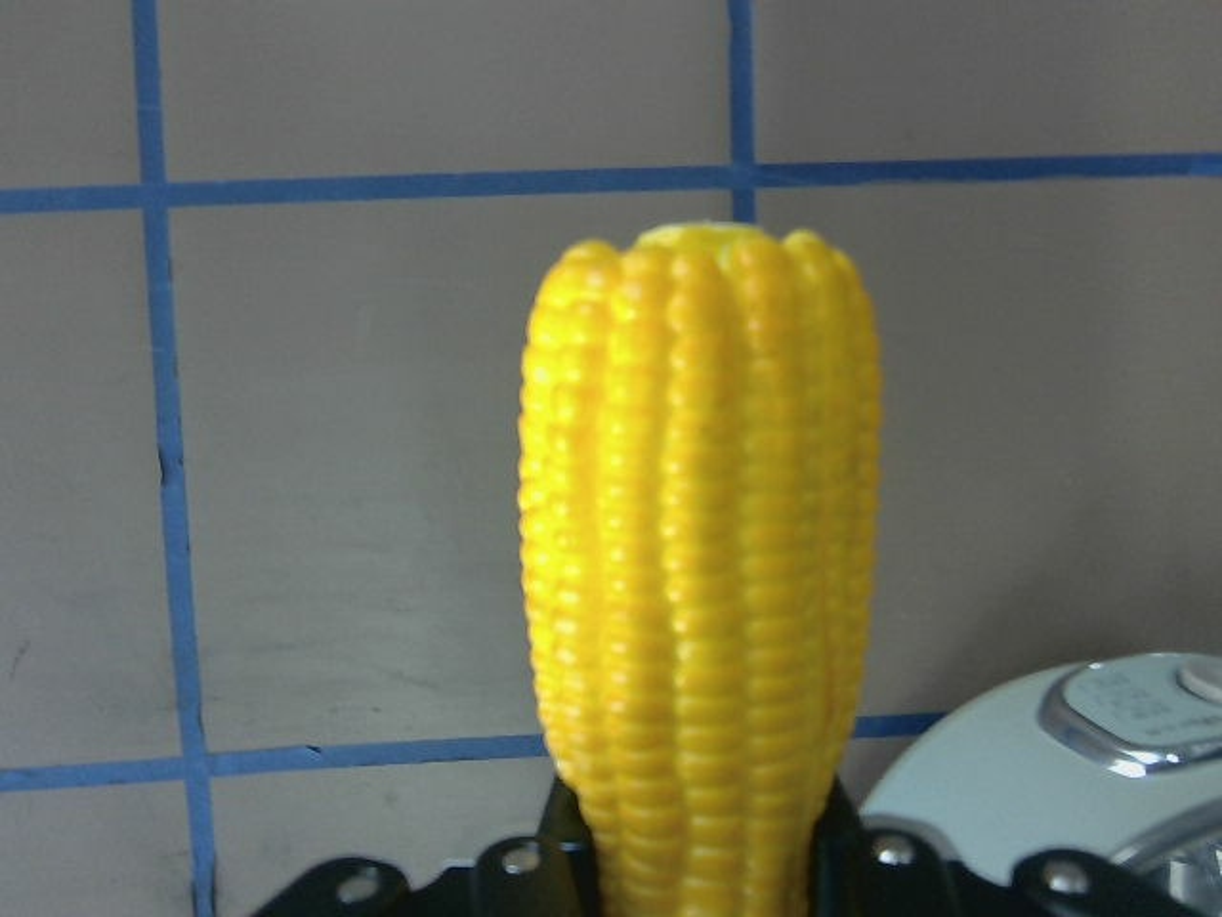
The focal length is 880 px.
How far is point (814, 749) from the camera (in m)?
0.12
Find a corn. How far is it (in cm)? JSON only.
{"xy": [697, 425], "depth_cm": 10.5}
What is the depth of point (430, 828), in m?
0.38
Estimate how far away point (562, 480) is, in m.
0.11
